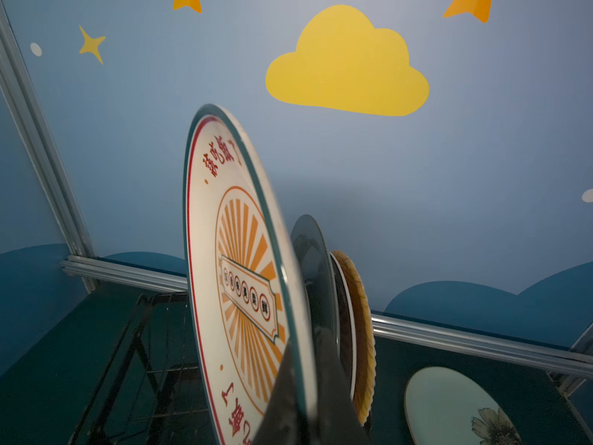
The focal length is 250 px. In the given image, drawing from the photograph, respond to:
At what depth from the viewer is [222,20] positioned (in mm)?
363

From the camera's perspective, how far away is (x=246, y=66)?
1.281ft

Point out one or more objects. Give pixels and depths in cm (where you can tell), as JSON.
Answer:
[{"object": "orange woven-look plate", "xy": [362, 327], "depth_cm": 22.9}, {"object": "dark plate", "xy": [312, 265]}, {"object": "orange sunburst", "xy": [239, 270], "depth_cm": 16.0}]

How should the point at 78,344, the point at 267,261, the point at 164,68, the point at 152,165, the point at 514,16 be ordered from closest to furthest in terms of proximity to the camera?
1. the point at 267,261
2. the point at 514,16
3. the point at 164,68
4. the point at 152,165
5. the point at 78,344

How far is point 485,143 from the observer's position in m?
0.397

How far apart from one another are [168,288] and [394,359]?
556 millimetres

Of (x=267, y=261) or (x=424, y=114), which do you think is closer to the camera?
(x=267, y=261)

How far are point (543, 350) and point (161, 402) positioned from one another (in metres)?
0.745

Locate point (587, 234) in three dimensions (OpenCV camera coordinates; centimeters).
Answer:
(52.8, 2.0, 44.8)

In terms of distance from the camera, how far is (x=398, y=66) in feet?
1.177

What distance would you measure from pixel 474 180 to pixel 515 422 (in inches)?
17.45

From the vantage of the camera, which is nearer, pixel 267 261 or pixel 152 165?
pixel 267 261

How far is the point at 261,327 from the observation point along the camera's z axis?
0.461ft

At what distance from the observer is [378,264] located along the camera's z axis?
0.548 metres

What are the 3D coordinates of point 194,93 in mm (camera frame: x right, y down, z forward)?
(-177, -213, 426)

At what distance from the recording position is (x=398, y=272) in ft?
1.798

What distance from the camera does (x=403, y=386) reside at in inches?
21.25

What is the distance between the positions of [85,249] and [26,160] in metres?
0.231
